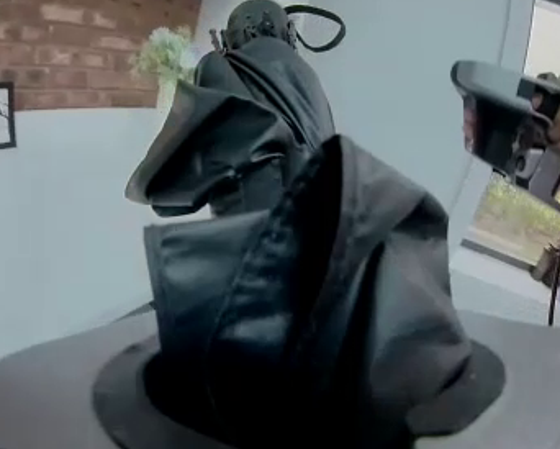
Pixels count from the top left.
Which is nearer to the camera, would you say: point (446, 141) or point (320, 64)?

point (446, 141)

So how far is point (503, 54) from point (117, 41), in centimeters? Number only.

142.7

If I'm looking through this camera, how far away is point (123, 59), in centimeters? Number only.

59.0

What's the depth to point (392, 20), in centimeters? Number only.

81.3

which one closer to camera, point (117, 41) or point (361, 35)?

point (117, 41)

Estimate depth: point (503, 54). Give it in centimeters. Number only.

63.2

